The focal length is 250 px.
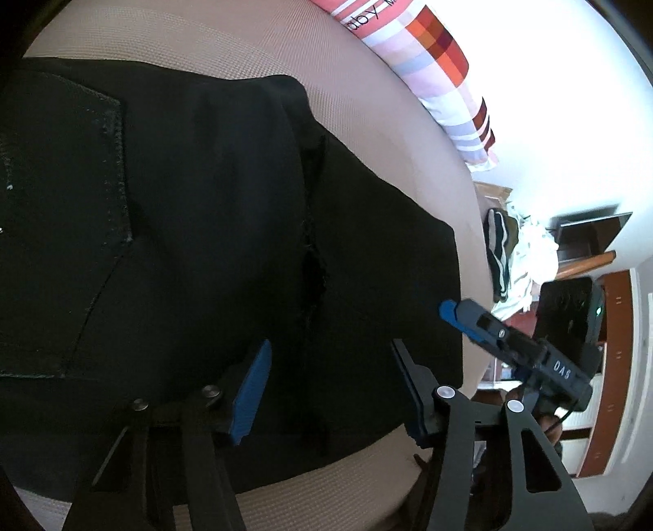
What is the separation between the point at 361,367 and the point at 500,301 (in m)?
0.99

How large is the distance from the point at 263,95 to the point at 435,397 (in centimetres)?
18.6

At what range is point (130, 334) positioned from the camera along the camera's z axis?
0.08 meters

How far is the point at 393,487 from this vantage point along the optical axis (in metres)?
0.20

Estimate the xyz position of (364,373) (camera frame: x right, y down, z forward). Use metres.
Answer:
(0.028, 0.071, 0.171)

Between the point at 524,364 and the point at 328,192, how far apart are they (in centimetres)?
24.1

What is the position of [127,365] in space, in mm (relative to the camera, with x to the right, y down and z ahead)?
(-85, 39, 78)

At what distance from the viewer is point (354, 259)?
0.594ft

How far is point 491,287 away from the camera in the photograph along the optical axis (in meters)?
0.74

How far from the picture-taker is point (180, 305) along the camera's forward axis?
0.328 ft

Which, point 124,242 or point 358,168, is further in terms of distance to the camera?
point 358,168

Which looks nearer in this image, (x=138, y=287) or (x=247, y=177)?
(x=138, y=287)

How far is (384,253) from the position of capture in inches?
8.13

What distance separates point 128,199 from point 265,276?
0.08 m

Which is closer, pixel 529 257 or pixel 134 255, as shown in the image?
pixel 134 255

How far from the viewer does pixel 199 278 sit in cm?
10.7

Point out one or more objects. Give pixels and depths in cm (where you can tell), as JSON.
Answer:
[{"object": "beige bed", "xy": [367, 102], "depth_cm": 26.0}, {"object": "striped pillow", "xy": [429, 61]}]

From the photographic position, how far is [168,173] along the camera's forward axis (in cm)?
9.5
